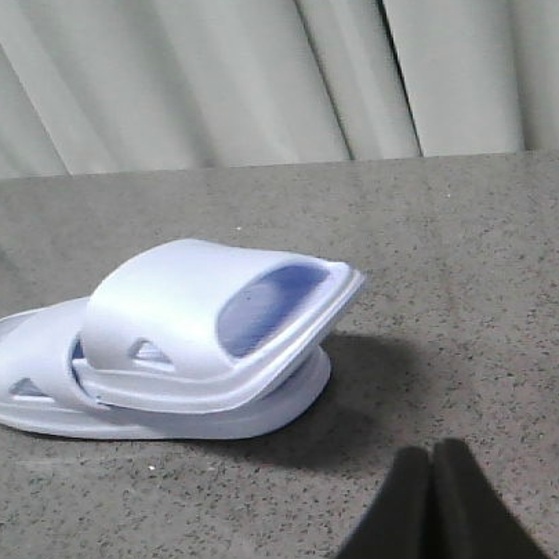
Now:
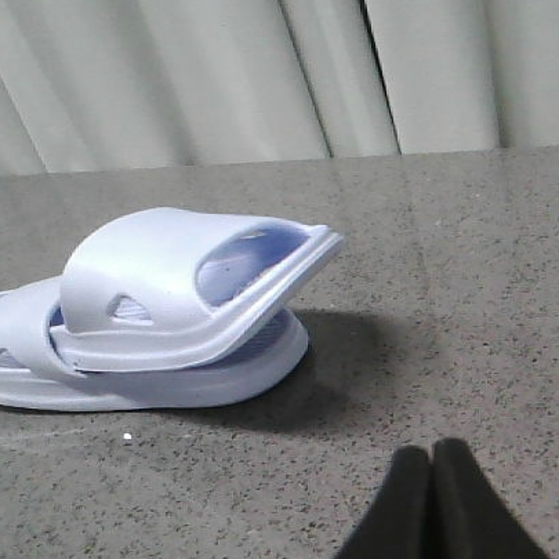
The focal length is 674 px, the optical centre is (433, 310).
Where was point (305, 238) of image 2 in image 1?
[328, 277]
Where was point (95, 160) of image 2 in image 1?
[116, 161]
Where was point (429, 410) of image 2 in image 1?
hidden
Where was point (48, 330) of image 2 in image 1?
[71, 363]
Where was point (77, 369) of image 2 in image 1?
[101, 402]
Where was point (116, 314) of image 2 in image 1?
[138, 355]
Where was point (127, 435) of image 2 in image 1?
[151, 466]
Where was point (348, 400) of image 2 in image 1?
[370, 434]
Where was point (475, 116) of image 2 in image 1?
[498, 119]
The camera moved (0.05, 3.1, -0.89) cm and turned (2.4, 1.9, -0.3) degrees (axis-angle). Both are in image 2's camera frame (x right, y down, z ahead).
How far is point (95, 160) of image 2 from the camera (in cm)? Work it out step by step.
Match in image 1: (116, 161)
Lens distortion: small
Without the rotation = (116, 161) rotated by (-2.4, -1.9, 0.3) degrees = (92, 186)
Disparity in y = 186 − 160 = 26 px
Pixels from centre = 186 − 310 = -124 px
Depth = (focal length × move down − pixels from centre × move ahead) / disparity = (674 × 3.1 − (-124) × (-0.89)) / 26 = (2089.4 − 110.36) / 26 = 1979.04 / 26 = 76.1 cm
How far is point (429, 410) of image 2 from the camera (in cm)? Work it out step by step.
Match in image 1: hidden, so can't triangulate
Depth ≈ 33.7 cm
